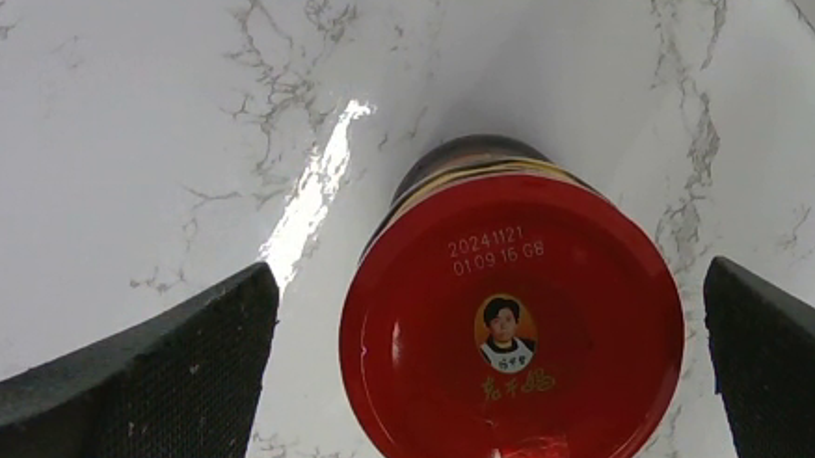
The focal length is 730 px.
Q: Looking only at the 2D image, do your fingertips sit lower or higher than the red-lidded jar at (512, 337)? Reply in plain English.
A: In the 2D image, the fingertips appear higher than the red-lidded jar at (512, 337).
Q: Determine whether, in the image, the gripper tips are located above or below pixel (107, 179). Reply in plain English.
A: The gripper tips appear below pixel (107, 179) in the image.
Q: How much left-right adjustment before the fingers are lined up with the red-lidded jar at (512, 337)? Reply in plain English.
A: Should be 0.5 cm to the right.
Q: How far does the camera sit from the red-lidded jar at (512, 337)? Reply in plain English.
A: Roughly 13.5 cm.
